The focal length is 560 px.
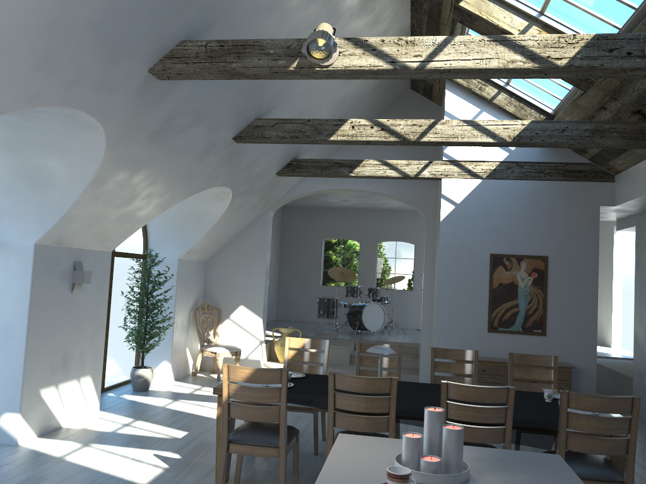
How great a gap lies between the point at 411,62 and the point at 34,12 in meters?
2.33

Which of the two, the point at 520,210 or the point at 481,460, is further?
the point at 520,210

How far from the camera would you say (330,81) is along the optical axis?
6.62 metres

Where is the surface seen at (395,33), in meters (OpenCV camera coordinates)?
(0.88, -2.52, 6.74)

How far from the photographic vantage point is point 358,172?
786 centimetres

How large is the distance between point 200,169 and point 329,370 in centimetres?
447

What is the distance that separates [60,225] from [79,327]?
1269 millimetres

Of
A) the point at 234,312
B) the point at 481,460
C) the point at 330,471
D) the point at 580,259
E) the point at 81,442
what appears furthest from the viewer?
the point at 234,312

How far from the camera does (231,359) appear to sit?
364 inches

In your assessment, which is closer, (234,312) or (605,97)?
(605,97)

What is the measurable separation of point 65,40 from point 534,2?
4.29m

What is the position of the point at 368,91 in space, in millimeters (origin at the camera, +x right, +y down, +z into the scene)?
(628, -2104, 7790)

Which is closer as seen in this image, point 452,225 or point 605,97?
point 605,97

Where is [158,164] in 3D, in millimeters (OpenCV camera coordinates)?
(-1607, -753, 5448)

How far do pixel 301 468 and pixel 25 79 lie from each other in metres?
3.63

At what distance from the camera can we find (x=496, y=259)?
7.46m

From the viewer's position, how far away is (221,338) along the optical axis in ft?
30.5

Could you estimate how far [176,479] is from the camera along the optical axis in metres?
4.39

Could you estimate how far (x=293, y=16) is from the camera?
4.87 metres

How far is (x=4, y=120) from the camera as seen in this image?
4345mm

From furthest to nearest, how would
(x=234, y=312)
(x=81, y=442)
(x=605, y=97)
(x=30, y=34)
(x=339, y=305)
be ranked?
(x=339, y=305) → (x=234, y=312) → (x=605, y=97) → (x=81, y=442) → (x=30, y=34)

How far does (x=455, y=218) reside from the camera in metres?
7.59

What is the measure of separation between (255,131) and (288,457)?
333 centimetres
